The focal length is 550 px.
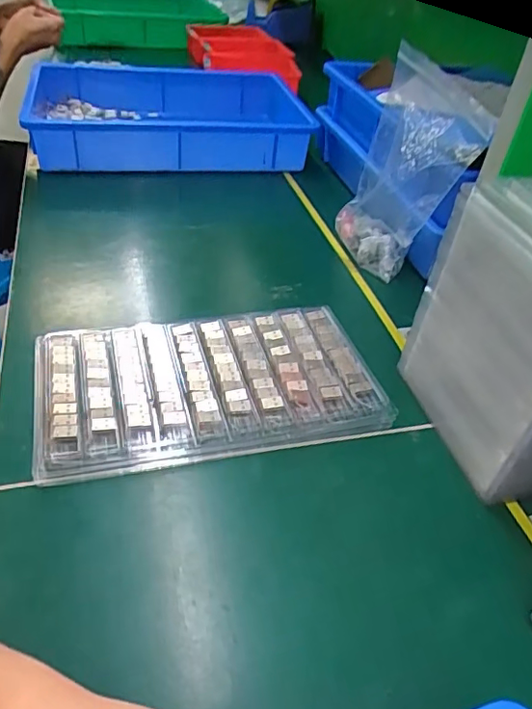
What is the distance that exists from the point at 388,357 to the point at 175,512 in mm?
338

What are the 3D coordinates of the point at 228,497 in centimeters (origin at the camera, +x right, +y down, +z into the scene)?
(-2.8, 10.8, 41.1)

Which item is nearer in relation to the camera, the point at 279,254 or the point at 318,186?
the point at 279,254

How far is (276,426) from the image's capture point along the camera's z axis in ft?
1.501

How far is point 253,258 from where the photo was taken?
0.698 meters

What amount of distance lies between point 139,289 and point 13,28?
80.2 cm

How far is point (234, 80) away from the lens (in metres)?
1.009

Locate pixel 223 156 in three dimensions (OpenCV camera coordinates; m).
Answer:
(-0.066, -0.307, 0.847)

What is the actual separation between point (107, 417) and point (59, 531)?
0.321 ft

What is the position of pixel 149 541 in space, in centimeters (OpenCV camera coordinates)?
(-8.1, 13.1, 37.9)

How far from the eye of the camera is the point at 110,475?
0.418 metres

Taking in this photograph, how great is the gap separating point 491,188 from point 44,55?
96.8 cm

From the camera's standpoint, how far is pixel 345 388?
0.489 m

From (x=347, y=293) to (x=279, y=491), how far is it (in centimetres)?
30.3

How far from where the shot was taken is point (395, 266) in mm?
663

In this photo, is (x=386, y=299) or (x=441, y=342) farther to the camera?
(x=386, y=299)

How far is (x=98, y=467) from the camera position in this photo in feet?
1.361

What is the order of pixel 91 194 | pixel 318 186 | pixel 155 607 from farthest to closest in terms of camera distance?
pixel 318 186 > pixel 91 194 > pixel 155 607

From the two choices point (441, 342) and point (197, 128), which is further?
point (197, 128)

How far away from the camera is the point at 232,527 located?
0.393 metres

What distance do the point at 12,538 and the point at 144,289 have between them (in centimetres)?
31.6

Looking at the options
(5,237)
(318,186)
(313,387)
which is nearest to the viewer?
(313,387)

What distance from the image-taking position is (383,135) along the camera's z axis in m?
0.657
